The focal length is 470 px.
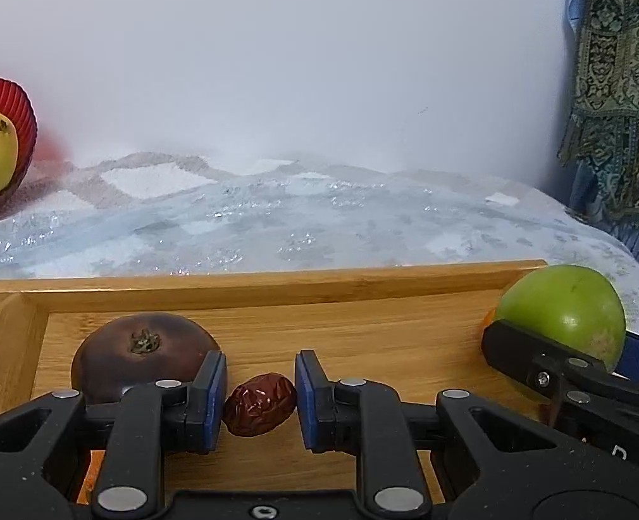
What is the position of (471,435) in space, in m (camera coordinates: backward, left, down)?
(-0.081, -0.029, 0.032)

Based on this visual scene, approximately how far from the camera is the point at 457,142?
633 millimetres

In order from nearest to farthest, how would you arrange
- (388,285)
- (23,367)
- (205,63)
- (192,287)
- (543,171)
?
1. (23,367)
2. (192,287)
3. (388,285)
4. (205,63)
5. (543,171)

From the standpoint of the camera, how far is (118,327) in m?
0.179

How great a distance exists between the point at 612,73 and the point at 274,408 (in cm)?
66.3

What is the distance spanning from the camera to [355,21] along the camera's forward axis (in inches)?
19.92

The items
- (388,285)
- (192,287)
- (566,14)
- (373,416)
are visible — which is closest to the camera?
(373,416)

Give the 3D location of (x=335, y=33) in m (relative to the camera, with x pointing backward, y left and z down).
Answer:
(-0.508, -0.024, -0.263)

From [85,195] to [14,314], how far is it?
0.217m

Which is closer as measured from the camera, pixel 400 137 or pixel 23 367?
pixel 23 367

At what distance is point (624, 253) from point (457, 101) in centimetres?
29.5

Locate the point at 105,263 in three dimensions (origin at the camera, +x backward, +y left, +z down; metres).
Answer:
(-0.297, 0.145, 0.003)

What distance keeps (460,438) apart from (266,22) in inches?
19.95

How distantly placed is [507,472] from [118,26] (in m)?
0.530

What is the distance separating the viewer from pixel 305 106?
21.65 inches

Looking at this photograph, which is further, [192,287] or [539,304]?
[192,287]

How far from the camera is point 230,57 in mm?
494

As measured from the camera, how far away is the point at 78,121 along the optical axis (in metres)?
0.480

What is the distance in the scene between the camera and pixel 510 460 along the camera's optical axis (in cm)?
6.9

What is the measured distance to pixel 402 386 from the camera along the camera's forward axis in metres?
0.237

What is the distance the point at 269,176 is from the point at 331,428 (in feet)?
1.278

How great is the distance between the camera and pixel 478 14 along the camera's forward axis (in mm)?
533

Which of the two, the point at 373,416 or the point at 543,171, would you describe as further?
the point at 543,171
